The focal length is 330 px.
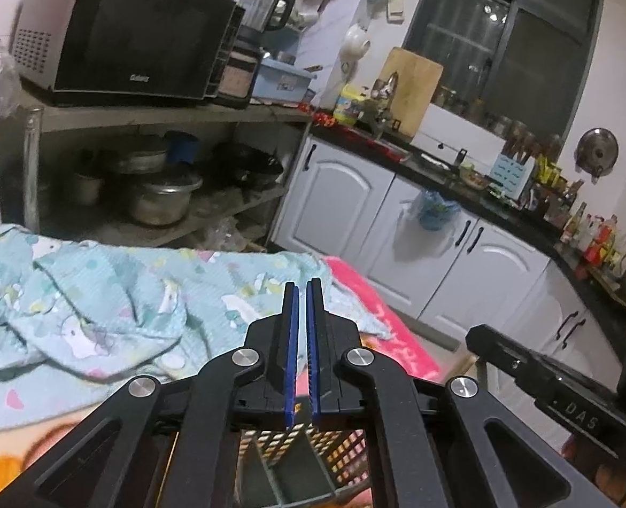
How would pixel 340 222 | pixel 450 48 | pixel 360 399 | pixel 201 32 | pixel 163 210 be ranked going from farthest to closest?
1. pixel 450 48
2. pixel 340 222
3. pixel 163 210
4. pixel 201 32
5. pixel 360 399

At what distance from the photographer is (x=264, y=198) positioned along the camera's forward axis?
4.360 feet

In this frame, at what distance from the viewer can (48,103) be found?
36.9 centimetres

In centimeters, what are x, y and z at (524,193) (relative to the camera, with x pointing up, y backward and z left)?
(30.9, -157.7, -120.6)

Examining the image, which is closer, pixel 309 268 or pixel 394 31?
pixel 309 268

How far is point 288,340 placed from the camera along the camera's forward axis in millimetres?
92

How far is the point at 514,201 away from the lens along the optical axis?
159.1cm

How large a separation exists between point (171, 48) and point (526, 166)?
183.1cm

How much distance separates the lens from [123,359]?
0.324 metres

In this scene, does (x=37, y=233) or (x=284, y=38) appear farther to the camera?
(x=284, y=38)

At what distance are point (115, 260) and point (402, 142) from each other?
1677 millimetres

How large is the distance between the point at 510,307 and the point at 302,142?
4.027ft

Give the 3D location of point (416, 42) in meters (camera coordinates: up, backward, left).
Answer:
(1.272, -1.648, -0.654)

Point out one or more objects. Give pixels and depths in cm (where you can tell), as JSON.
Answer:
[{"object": "crumpled pale blue cloth", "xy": [86, 309], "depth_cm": 34.2}, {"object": "microwave", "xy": [129, 31], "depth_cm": 41.8}, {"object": "black mesh basket", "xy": [345, 446]}]

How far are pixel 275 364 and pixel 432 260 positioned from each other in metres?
1.430

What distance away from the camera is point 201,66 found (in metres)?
0.625

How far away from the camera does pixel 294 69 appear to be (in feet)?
3.525

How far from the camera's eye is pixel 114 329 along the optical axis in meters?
0.333
